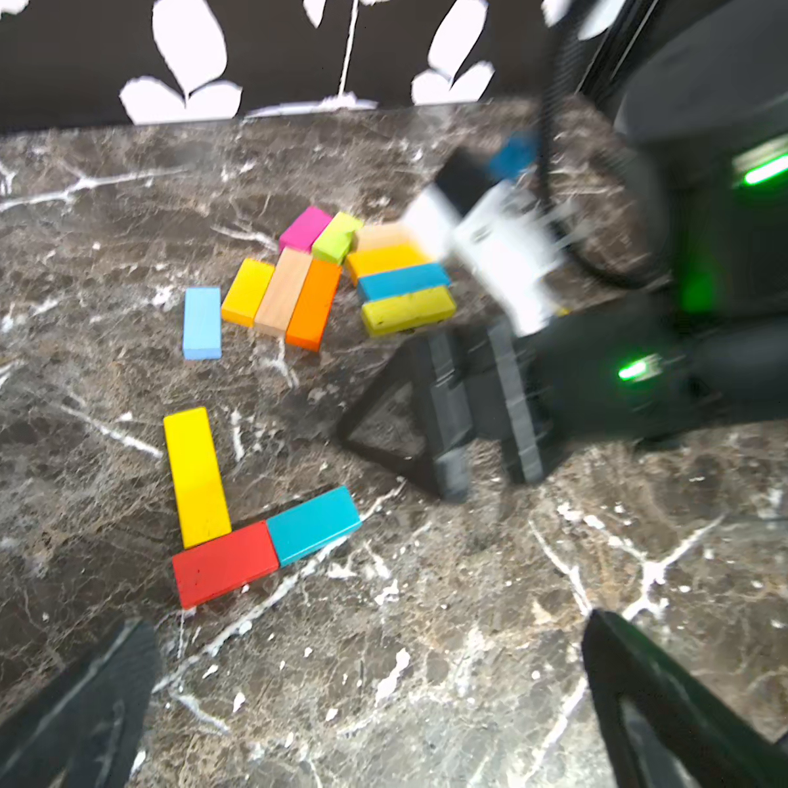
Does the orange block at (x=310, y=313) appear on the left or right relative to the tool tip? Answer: left
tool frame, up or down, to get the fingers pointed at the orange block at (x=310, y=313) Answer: down
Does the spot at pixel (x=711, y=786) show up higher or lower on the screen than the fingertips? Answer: lower
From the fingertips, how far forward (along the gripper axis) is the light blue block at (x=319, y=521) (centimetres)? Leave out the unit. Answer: 16.6
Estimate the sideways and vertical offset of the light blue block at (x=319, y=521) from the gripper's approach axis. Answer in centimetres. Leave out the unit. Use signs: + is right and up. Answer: [-3.0, -12.6]
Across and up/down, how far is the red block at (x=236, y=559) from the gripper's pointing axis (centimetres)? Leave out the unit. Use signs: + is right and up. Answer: [-8.0, -13.1]
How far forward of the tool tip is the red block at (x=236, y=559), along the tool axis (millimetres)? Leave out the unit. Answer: 139
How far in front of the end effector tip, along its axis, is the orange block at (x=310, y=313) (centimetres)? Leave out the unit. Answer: 31.4
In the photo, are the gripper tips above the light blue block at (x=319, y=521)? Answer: no
